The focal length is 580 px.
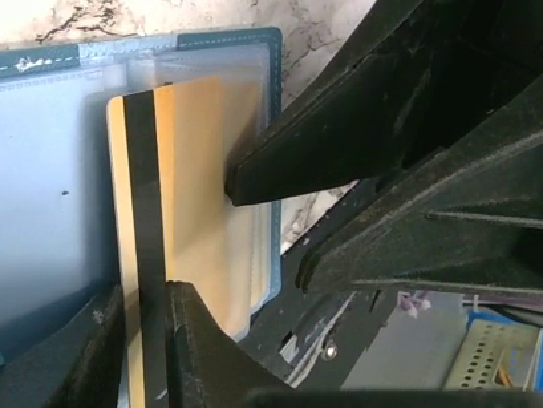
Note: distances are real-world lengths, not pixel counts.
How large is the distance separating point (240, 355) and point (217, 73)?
0.326 feet

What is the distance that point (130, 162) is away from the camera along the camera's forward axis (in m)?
0.137

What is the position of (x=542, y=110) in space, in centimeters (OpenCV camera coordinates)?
(6.2, -2.2, 14.8)

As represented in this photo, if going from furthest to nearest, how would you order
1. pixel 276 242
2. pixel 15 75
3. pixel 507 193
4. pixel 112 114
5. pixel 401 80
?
1. pixel 276 242
2. pixel 401 80
3. pixel 507 193
4. pixel 112 114
5. pixel 15 75

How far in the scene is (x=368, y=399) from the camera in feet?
0.114

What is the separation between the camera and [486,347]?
79.8 cm

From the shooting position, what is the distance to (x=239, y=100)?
18.2cm

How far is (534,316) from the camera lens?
0.744 m

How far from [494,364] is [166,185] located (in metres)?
0.717

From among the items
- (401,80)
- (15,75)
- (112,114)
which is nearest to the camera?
(15,75)

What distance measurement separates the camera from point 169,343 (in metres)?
0.103

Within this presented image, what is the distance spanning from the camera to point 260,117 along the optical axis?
0.195 metres

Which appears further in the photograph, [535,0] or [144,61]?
[535,0]

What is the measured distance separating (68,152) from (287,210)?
13.9 cm

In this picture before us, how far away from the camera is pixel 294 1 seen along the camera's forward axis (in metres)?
0.227

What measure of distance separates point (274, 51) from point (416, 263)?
87mm

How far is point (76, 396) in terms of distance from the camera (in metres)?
0.073

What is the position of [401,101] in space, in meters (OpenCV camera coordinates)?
(0.041, -0.033, 0.199)

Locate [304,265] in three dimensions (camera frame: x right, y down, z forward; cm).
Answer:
(0.8, 1.6, 15.0)

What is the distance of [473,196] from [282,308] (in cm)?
13.0

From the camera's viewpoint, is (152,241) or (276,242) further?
(276,242)

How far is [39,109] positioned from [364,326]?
30.5 cm

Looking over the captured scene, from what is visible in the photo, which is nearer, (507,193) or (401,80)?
(507,193)
